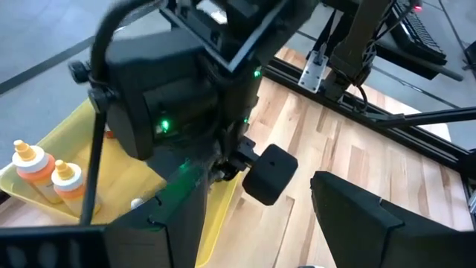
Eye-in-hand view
What lateral correction lines the TCP up with the orange bottle at [33, 162] in m? -> Left 0.232 m
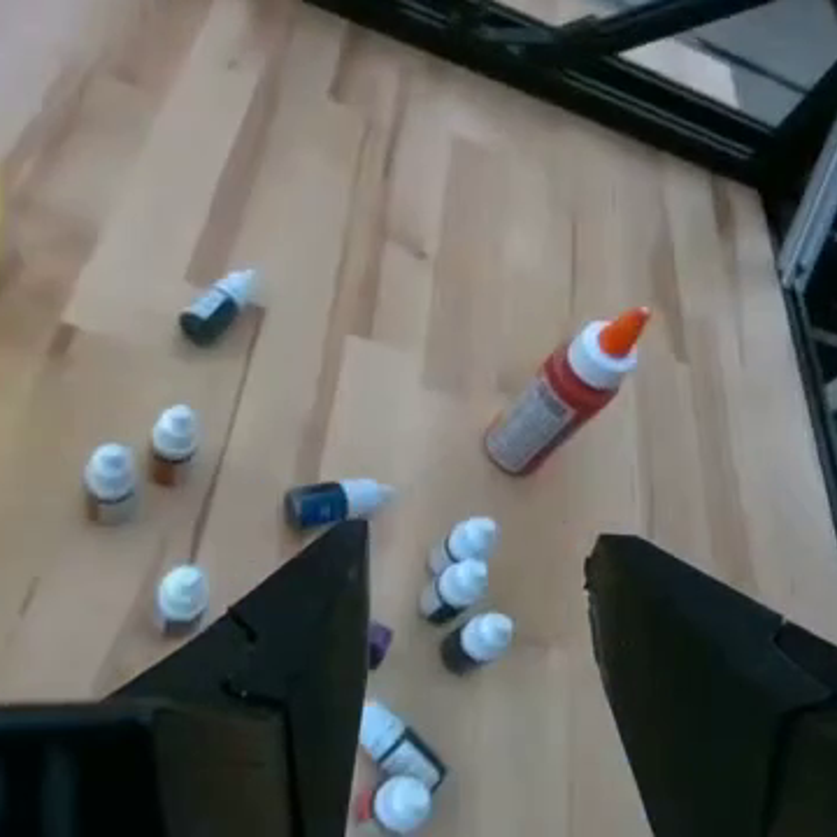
What lateral correction lines the TCP up with the red-orange bottle in m? -> Right 0.056 m
